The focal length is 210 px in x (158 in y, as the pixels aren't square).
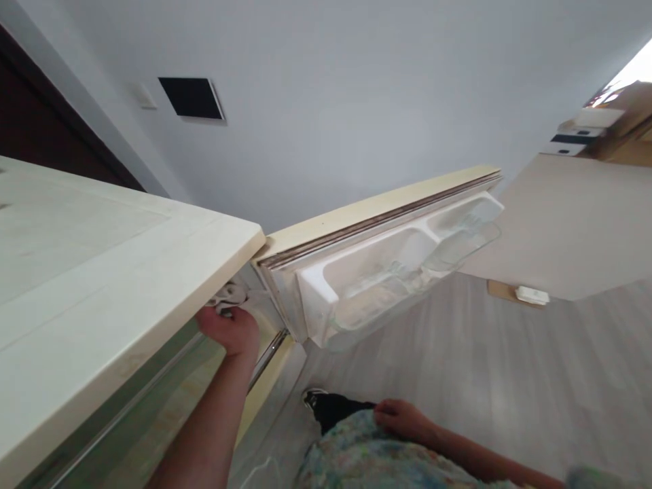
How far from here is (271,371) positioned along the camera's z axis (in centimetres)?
61.3

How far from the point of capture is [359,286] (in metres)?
0.420

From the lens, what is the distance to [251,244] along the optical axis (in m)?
0.197

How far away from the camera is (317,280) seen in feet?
0.824

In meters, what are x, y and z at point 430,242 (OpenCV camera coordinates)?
(0.165, -0.005, 0.338)

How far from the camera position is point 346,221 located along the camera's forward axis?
272mm

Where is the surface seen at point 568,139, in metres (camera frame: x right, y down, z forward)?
(1.015, -0.589, 0.892)

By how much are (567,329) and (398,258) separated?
7.586ft

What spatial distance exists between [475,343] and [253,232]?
2.000 metres

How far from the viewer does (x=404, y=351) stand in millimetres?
1469

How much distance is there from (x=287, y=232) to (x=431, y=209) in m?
0.233

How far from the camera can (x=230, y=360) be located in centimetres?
30.4

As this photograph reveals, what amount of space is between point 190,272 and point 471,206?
20.66 inches

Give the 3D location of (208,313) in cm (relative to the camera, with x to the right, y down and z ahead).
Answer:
(-17.1, 13.2, 30.5)

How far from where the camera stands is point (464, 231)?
1.636 feet

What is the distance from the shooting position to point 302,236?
24.8 centimetres

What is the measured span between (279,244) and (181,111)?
0.922m

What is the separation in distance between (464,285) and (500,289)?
0.311 metres
